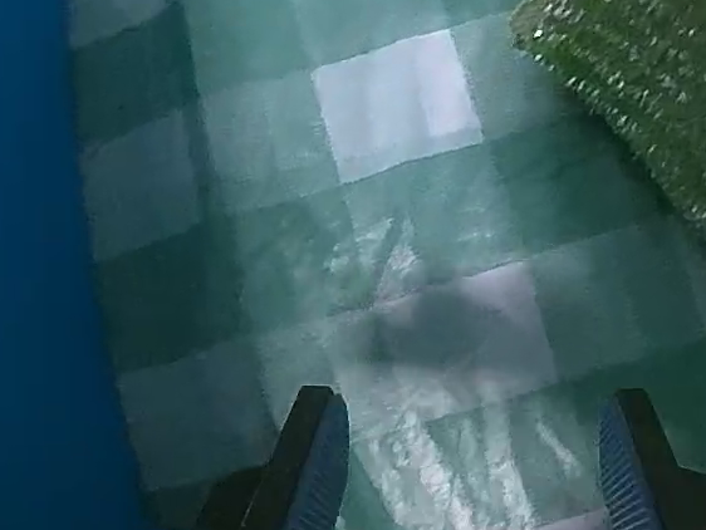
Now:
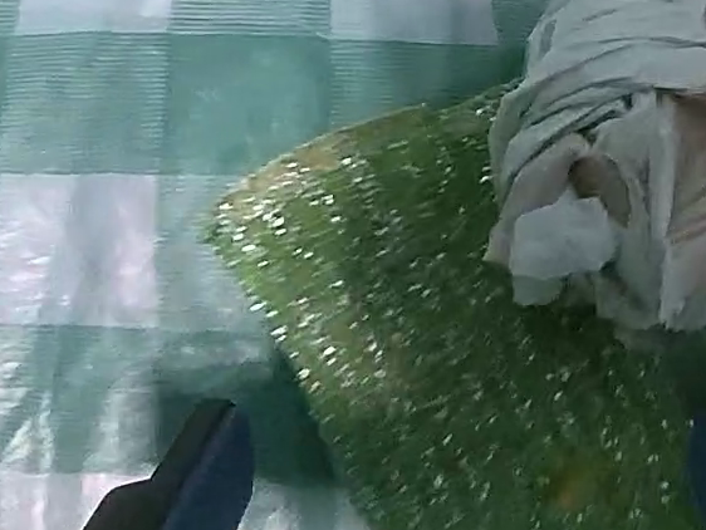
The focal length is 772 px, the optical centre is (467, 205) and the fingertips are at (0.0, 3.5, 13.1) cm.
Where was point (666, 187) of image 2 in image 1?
out of view
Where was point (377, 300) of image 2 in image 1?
[658, 47]
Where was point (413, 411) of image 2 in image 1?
out of view
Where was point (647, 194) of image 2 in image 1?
out of view
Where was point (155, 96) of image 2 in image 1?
out of view
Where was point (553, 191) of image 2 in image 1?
out of view
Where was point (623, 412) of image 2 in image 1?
out of view
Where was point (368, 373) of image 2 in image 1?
[672, 101]
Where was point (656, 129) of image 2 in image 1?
out of view
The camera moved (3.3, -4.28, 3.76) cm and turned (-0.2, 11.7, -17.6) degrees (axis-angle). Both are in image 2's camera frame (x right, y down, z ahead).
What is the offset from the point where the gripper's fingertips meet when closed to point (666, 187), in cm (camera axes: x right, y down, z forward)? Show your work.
In image 1: out of view, so can't triangulate
Depth ≈ 11.1 cm
Right of the camera = (x − centre x) × depth / focal length = (666 − 467) × 11.1 / 772 = 2.9 cm
Down from the camera = (y − centre y) × depth / focal length = (187 − 205) × 11.1 / 772 = -0.3 cm
From the fingertips = (right, down, depth) − fingertips = (2.9, -0.3, 11.1) − (0.0, 3.5, 13.1) = (2.9, -3.8, -2.0) cm
Between the fingers? no
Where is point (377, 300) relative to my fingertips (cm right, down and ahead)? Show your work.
In image 1: (658, 47)
Lens distortion: small
Corrected for the turn = (658, 47) rotated by (0.2, -11.7, 17.6) degrees = (537, 89)
Disparity in y = 89 − 300 = -211 px
Pixels from centre = 89 − 205 = -116 px
Depth = (focal length × move down − pixels from centre × move ahead) / disparity = (772 × (-4.28) − (-116) × 3.76) / (-211) = (-3304.16 − (-436.16)) / (-211) = -2868 / (-211) = 13.6 cm
Right of the camera = (x − centre x) × depth / focal length = (377 − 467) × 13.6 / 772 = -1.6 cm
Down from the camera = (y − centre y) × depth / focal length = (300 − 205) × 13.6 / 772 = 1.7 cm
From the fingertips = (right, down, depth) − fingertips = (-1.6, 1.7, 13.6) − (0.0, 3.5, 13.1) = (-1.6, -1.8, 0.5) cm
Between the fingers? maybe
